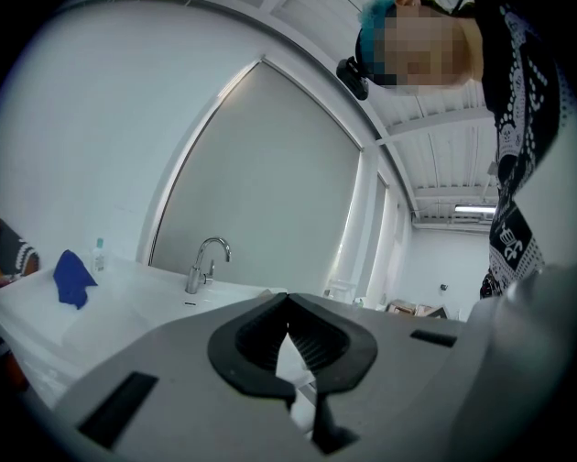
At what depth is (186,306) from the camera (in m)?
0.405

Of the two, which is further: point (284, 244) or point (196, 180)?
point (284, 244)

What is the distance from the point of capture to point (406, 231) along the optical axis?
104.62 inches

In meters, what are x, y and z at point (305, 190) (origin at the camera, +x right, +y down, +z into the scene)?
(0.140, -0.337, 1.105)

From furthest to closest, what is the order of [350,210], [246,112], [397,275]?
[397,275]
[350,210]
[246,112]

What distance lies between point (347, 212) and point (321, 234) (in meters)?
0.505

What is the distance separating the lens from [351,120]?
1301 millimetres

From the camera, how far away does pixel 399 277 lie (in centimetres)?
261.9

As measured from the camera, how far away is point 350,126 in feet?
4.584

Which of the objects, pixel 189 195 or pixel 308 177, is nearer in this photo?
pixel 189 195

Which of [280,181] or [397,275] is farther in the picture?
[397,275]

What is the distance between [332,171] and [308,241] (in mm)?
753

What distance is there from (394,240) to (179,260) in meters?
3.473

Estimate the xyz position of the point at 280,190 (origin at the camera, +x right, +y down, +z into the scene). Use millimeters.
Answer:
(-56, -293, 962)

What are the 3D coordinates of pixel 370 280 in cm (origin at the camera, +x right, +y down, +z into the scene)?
(140.9, 85.0, 211.4)

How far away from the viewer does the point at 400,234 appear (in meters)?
2.579

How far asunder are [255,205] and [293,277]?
64.4 centimetres

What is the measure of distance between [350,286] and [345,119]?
1.825 m

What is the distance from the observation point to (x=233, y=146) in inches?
29.02

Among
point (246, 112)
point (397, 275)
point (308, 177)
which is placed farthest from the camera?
point (397, 275)

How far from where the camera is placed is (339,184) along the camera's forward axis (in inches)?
54.52

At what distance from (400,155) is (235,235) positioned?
2.846m

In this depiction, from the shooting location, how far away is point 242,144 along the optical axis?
77.0 centimetres
